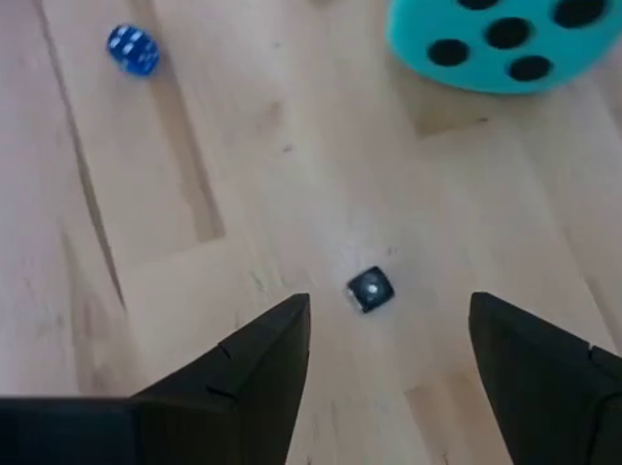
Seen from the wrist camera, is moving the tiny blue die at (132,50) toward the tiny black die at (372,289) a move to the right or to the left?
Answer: right
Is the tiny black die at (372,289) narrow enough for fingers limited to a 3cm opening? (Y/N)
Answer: Y
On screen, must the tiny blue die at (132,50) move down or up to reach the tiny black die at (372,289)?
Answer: down
